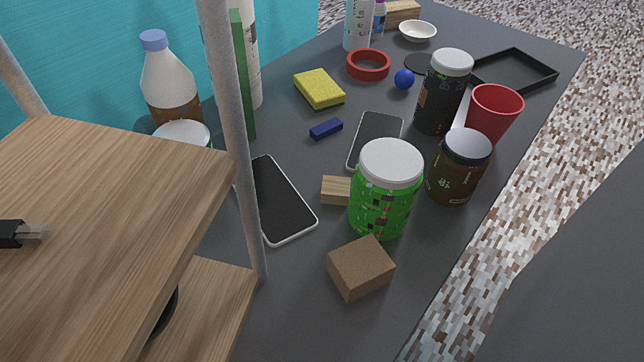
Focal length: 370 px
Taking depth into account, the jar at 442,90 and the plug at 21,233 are 0.54 m apart.
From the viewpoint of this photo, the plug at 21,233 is 0.23 m away.
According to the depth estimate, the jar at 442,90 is 0.58 m from the camera.
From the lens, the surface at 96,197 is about 0.27 m away.
